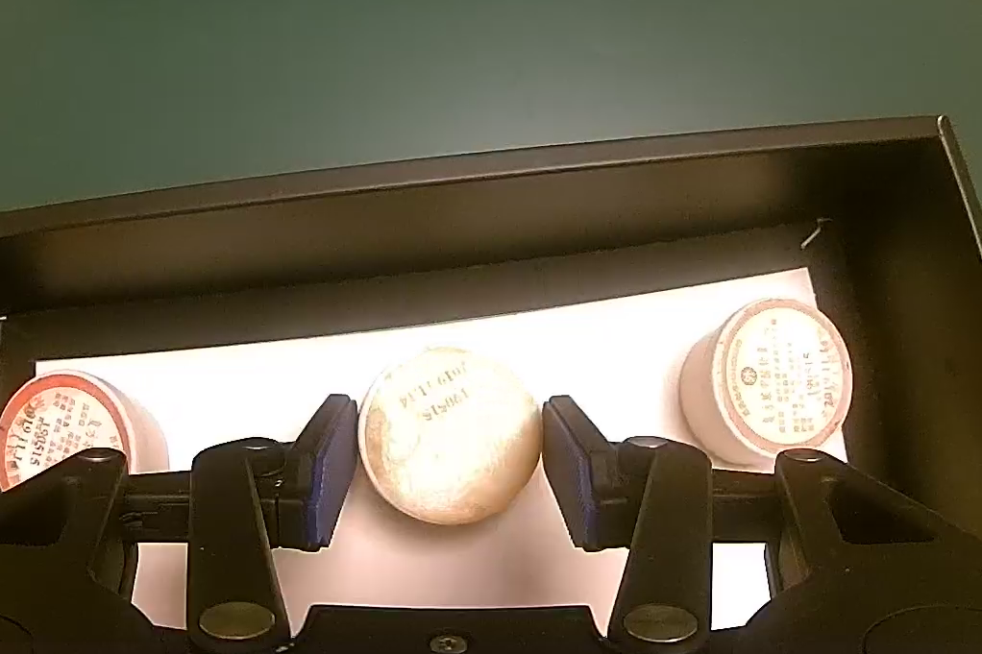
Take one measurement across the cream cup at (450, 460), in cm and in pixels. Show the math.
Real size ≈ 3.7 cm
Edge pixels: (450, 347), (450, 525)
Size in pixels = 525 - 347 = 178 px
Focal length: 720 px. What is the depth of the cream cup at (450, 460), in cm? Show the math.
Distance = focal length × real size / size in pixels = 720 × 3.7 / 178 = 15.0 cm
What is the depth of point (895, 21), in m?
0.229
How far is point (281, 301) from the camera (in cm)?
17.8
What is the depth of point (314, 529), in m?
0.100
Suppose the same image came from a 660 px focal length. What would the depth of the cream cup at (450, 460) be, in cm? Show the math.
Distance = focal length × real size / size in pixels = 660 × 3.7 / 178 = 13.7 cm
